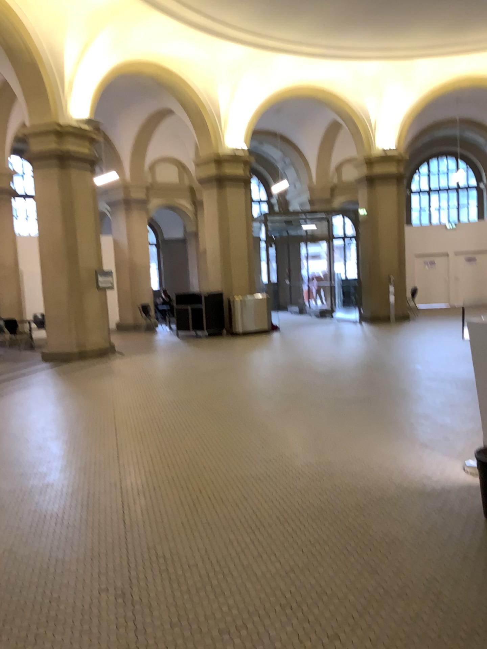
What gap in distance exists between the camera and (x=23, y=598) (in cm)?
270

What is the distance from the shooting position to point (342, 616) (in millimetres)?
2443

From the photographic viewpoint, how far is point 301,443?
15.7 ft

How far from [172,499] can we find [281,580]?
1.27 metres

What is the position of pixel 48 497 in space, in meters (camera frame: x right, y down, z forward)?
(-1.43, 1.27, 3.95)

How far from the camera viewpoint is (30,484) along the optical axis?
420cm

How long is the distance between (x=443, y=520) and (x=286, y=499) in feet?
3.30

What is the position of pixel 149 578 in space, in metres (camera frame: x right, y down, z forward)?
(-0.49, 1.32, 2.81)

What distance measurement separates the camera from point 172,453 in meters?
4.71

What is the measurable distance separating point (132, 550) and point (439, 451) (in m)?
2.63

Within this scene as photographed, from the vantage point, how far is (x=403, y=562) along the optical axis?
2816 mm

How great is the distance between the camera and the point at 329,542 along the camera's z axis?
3068mm

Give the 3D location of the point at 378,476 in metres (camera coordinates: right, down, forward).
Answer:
(0.98, 1.14, 4.00)

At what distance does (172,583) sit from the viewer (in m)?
2.75

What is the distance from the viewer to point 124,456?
15.4 ft
